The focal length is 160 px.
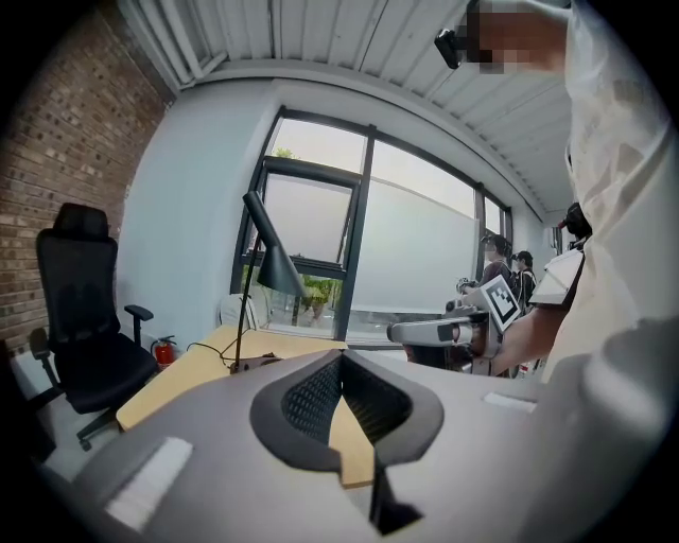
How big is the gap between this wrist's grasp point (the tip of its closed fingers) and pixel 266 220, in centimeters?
37.8

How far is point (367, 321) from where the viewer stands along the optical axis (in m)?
1.473

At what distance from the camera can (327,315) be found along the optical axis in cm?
144.1

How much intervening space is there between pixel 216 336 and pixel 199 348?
114 millimetres

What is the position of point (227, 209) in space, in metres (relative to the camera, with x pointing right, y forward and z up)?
(-0.722, 0.873, 0.397)

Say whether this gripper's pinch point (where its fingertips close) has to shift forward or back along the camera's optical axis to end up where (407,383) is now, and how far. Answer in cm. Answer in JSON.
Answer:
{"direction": "back", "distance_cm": 4.6}

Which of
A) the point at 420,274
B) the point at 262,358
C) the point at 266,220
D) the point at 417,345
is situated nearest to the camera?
the point at 417,345

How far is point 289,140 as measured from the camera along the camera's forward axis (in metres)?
1.267

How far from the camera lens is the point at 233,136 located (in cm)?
82.8

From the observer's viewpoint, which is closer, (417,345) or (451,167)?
(417,345)

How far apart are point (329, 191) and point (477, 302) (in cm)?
147.8

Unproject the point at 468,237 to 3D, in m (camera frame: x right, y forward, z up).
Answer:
(1.624, 1.672, 0.426)

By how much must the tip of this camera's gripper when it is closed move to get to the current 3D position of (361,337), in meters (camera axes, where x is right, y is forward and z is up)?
(0.203, 1.358, -0.596)

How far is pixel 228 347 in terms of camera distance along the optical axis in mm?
499

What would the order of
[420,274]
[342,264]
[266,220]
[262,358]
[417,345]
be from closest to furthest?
[417,345]
[266,220]
[262,358]
[342,264]
[420,274]

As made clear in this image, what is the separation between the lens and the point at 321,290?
4.626 ft

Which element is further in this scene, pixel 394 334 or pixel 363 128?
pixel 363 128

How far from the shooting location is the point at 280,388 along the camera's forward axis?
62mm

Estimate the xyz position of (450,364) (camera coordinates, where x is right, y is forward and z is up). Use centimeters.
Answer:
(15.5, 17.8, -13.1)

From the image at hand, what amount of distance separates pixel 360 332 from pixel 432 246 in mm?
1164

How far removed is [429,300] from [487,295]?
64.36 inches

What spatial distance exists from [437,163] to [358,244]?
147.3 centimetres

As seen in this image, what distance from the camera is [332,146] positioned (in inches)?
52.83

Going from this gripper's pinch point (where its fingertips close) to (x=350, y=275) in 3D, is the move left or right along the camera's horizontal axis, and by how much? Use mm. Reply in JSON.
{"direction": "right", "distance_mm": 83}

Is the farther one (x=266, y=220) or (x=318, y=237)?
(x=318, y=237)

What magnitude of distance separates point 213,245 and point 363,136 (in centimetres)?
170.8

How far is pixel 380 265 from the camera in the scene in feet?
4.733
